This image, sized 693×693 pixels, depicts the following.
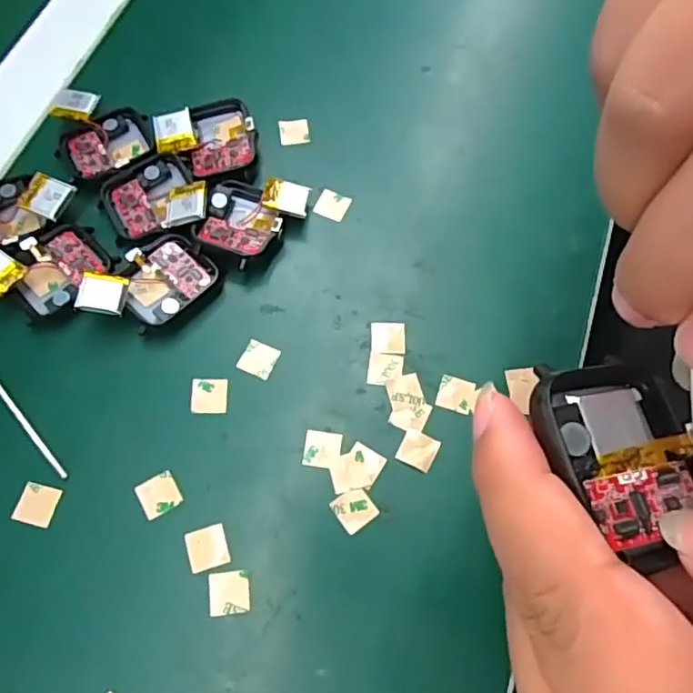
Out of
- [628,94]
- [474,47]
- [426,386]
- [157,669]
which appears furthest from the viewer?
[474,47]

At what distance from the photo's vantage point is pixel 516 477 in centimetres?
11.7

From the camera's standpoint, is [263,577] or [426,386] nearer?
[263,577]

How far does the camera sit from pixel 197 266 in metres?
0.277

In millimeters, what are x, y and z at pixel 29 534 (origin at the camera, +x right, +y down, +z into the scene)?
(-126, 75, 237)

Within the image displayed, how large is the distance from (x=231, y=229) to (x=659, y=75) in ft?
0.695

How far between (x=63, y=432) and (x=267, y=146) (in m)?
0.172

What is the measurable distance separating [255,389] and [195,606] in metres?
0.090

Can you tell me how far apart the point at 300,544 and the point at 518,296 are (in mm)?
153

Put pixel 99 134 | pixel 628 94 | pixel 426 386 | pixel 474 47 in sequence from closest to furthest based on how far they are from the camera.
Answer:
pixel 628 94, pixel 426 386, pixel 99 134, pixel 474 47

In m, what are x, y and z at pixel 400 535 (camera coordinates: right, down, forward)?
(0.022, 0.077, 0.242)

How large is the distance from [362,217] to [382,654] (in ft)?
0.644

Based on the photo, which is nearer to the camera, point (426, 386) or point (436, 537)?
point (436, 537)

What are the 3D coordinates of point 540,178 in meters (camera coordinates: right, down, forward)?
(0.103, -0.089, 0.315)

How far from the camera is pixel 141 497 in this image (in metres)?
0.244

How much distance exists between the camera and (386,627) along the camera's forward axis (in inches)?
9.01

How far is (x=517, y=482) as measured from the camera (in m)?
0.116

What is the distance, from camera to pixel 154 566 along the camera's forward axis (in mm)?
234

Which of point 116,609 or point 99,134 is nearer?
point 116,609

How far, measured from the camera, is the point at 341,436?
0.257 meters

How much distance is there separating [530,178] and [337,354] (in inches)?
5.67

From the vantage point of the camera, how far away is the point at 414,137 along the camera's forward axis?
1.057ft

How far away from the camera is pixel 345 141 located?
320mm
